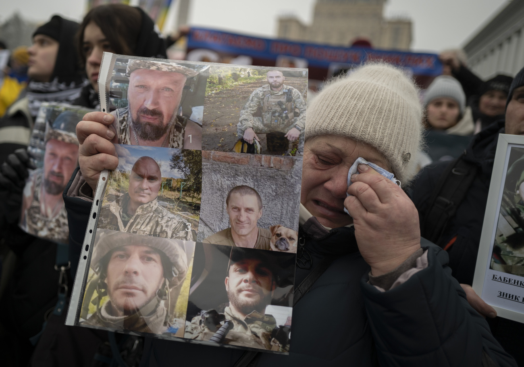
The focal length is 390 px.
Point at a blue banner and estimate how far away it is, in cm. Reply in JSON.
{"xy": [309, 51], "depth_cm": 233.4}
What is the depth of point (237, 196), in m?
0.368
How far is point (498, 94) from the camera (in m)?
0.996
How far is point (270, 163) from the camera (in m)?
0.364
